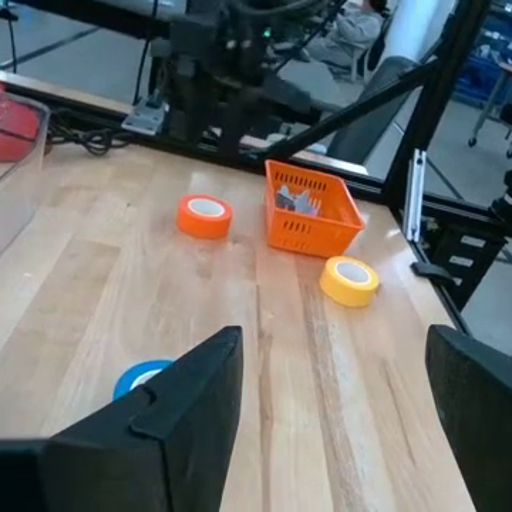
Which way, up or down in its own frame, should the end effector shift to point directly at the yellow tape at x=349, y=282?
Down
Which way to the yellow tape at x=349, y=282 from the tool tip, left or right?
Right
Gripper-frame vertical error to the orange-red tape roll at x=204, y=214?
Down 7.1 cm
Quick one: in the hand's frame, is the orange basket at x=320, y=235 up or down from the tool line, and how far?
Down 9.9 cm
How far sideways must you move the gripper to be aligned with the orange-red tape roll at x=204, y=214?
Left 10.8 cm
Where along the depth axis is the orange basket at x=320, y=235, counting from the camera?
53.3 cm
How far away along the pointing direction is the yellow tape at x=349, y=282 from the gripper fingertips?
34.9 cm
